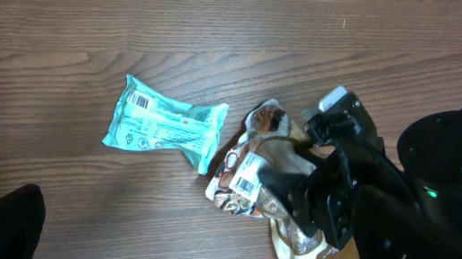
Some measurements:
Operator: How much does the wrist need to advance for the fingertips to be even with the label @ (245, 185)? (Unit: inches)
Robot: roughly 7.4 in
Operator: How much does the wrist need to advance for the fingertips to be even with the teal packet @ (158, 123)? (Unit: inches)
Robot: roughly 8.3 in
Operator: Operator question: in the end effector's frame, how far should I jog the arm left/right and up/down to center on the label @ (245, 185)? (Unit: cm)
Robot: 6.0 cm right / 16.9 cm down
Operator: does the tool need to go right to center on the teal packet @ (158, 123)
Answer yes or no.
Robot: no
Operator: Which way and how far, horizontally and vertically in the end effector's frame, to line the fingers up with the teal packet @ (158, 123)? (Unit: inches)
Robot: 1.6 in left / 3.8 in down
